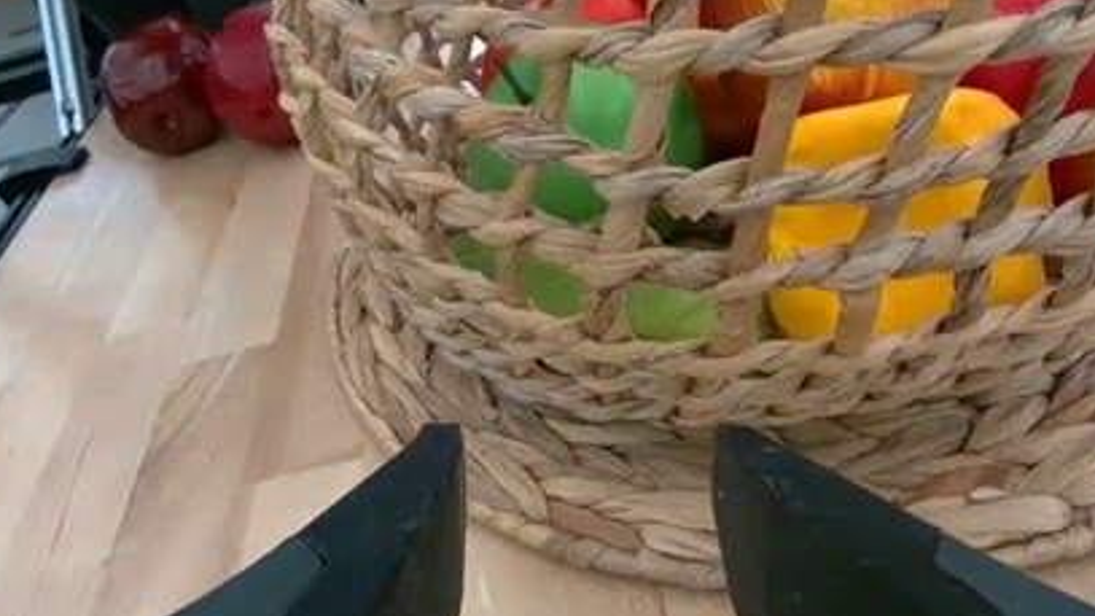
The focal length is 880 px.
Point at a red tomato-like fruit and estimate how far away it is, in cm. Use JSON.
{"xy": [240, 71], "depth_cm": 50.2}
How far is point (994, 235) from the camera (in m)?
0.16
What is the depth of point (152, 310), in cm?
43.1
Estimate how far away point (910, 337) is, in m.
0.18
